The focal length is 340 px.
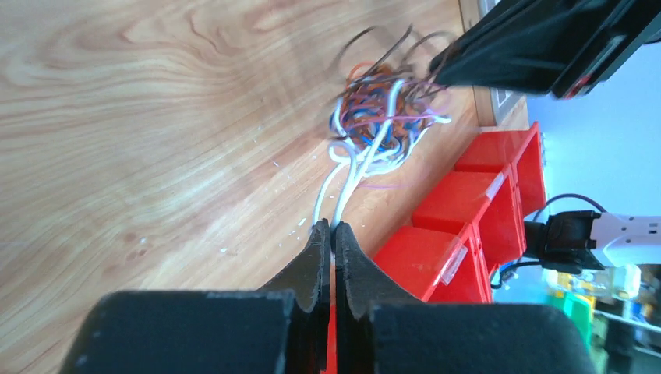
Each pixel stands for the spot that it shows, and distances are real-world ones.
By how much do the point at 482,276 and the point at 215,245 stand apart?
0.274 m

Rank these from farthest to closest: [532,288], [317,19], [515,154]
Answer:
[532,288]
[515,154]
[317,19]

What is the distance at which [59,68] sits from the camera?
161 mm

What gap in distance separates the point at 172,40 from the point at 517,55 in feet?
0.689

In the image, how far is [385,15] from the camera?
0.334 m

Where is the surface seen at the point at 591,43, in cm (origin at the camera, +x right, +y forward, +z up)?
(14.7, 19.2, 8.5)

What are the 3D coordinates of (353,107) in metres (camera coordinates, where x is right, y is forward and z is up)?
(0.010, 0.191, 0.047)

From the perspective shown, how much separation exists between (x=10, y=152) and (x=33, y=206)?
0.086 ft

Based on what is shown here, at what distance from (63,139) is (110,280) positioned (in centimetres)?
7.8

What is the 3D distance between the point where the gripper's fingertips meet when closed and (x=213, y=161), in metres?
0.112

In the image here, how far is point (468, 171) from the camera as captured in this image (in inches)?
17.30

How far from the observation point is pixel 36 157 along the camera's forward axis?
0.157 meters

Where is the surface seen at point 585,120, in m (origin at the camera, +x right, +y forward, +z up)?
(0.519, 0.696, 0.146)

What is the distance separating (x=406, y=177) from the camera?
14.98 inches

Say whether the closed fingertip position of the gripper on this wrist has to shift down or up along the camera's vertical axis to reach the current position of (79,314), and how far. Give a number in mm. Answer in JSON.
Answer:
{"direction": "down", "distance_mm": 47}

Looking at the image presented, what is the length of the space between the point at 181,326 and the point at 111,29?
0.201 meters

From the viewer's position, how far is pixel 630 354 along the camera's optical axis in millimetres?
3392

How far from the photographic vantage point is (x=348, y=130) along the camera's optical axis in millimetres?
192

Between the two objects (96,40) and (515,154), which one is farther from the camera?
(515,154)

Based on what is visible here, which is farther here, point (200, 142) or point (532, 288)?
point (532, 288)

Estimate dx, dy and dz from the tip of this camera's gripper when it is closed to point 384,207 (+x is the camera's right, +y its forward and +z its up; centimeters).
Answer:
(5.2, 20.6, -0.1)

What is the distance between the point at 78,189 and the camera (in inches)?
6.67

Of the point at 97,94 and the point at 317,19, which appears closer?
the point at 97,94

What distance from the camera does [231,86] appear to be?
22.4 centimetres

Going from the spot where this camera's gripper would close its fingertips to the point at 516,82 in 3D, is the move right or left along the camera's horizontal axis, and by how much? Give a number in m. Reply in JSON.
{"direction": "right", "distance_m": 0.124}

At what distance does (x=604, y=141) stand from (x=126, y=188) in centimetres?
85.2

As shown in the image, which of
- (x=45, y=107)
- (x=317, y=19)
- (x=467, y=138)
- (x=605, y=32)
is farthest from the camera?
(x=467, y=138)
